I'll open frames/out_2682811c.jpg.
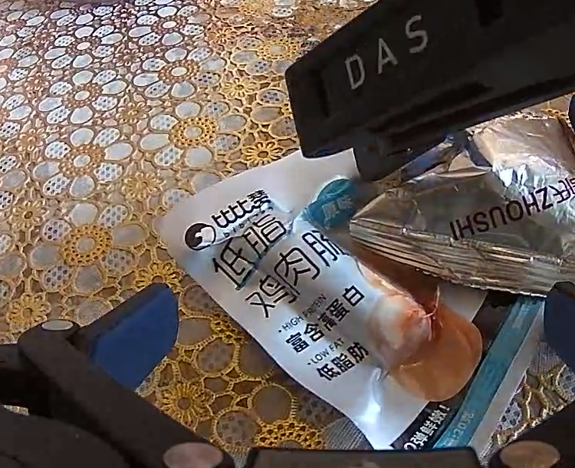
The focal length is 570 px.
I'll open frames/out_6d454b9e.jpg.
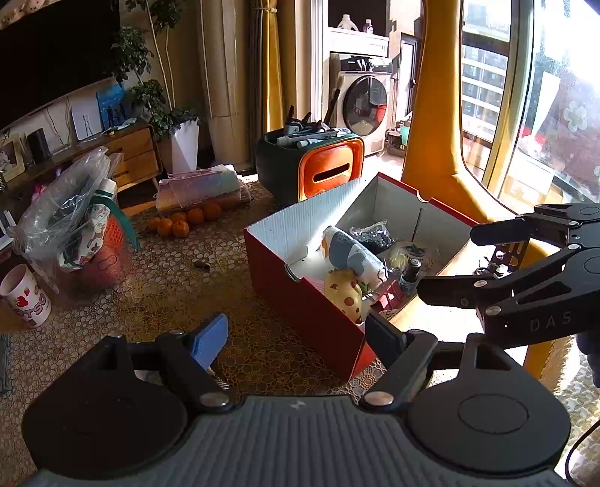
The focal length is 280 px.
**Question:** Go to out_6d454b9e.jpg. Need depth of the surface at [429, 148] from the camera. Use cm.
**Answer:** 69.3 centimetres.

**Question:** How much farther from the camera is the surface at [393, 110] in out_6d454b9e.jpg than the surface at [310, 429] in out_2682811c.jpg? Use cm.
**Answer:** 194.0 centimetres.

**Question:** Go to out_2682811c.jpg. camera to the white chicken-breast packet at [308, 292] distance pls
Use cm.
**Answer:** 16.3 centimetres.

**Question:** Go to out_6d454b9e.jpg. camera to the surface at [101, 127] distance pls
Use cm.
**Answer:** 140.0 centimetres.

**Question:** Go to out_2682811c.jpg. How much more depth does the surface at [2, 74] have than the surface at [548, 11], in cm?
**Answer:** 20.4 centimetres.

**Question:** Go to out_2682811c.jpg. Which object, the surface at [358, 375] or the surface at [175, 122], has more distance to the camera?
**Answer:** The surface at [175, 122].

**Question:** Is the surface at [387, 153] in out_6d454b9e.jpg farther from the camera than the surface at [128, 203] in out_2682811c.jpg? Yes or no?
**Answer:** Yes.

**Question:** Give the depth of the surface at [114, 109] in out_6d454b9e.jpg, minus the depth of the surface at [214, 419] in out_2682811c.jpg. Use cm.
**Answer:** 122.7 centimetres.

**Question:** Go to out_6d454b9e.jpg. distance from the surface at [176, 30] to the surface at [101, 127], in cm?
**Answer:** 79.4 centimetres.

